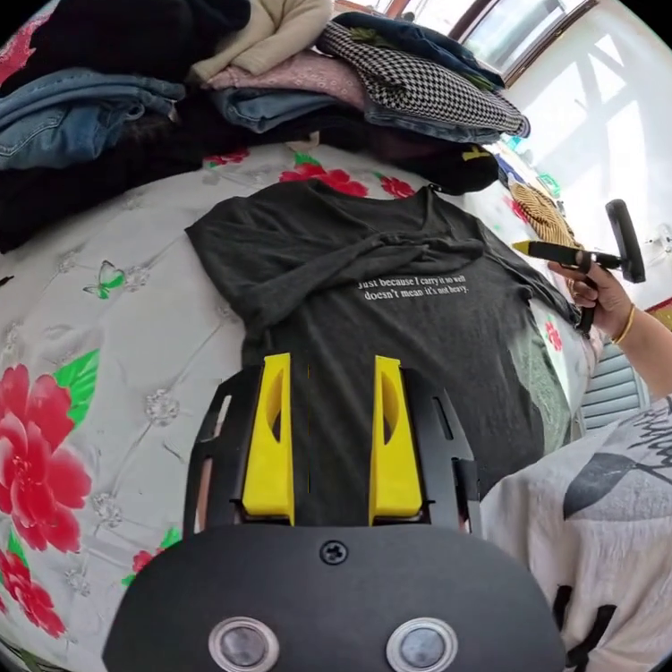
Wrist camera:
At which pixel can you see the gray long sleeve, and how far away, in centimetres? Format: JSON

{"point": [434, 349], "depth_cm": 33}

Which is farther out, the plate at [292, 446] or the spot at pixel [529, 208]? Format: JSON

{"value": null}

